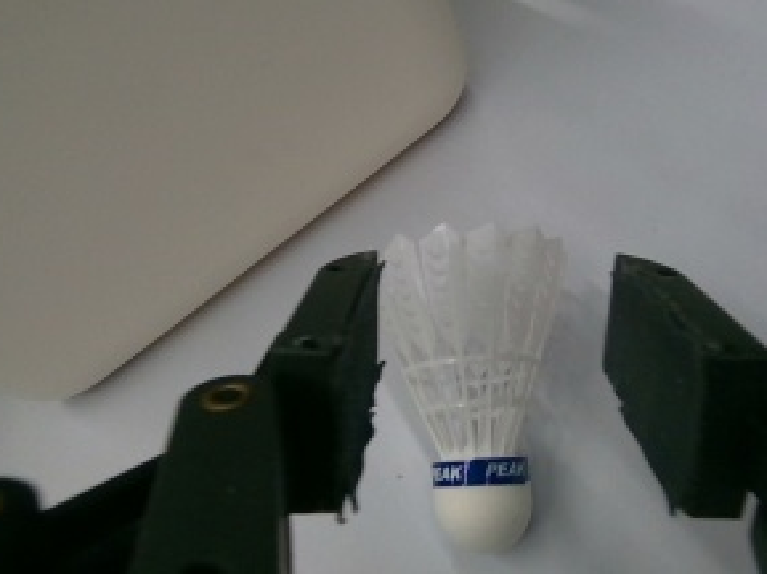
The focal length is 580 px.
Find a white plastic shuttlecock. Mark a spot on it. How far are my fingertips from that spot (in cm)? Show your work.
Where the fingertips would meet: at (482, 288), depth: about 11.2 cm
White plastic shuttlecock: at (468, 288), depth: about 15.0 cm
Forward = object depth - fingertip depth = 15.0 - 11.2 = 3.8 cm
Right of the fingertips: about -0.1 cm
Down from the fingertips: about 0.2 cm
Total distance = sqrt(forward^2 + right^2 + down^2) = sqrt(3.8^2 + (-0.1)^2 + 0.2^2) = 3.8 cm
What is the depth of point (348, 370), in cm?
7.7
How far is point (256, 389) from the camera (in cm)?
6.9
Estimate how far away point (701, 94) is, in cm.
21.6
